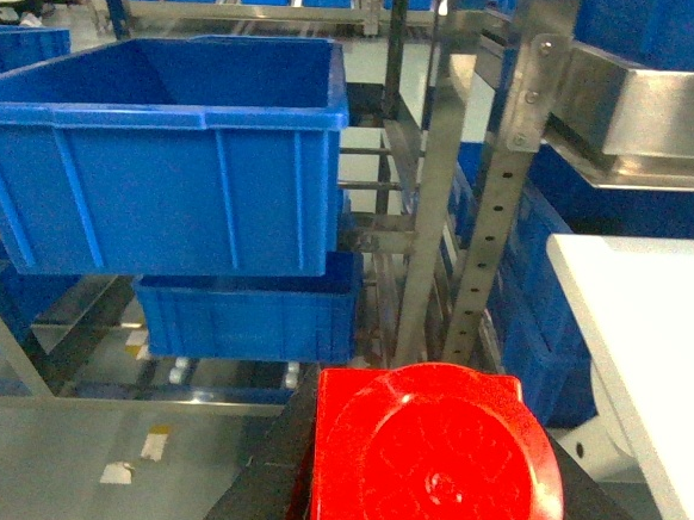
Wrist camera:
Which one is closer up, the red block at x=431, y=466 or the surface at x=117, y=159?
It looks like the red block at x=431, y=466 is nearer.
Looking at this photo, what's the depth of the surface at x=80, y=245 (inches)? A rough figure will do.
19 inches or so.
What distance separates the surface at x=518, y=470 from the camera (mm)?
Close to 60 millimeters.
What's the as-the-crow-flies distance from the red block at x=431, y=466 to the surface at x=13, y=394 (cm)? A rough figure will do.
Straight line: 104 centimeters.
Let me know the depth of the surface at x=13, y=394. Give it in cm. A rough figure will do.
It's about 87 centimeters away.
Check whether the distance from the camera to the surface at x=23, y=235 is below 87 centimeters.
Yes.
